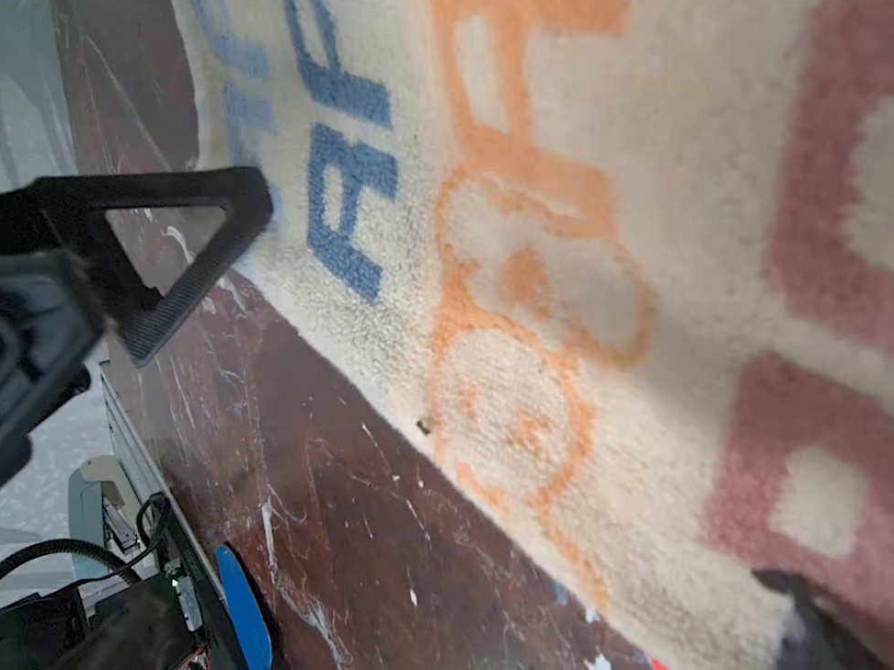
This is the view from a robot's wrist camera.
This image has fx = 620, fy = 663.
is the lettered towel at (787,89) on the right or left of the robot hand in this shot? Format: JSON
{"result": "right"}
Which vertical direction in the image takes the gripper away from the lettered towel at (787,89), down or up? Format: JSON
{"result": "down"}
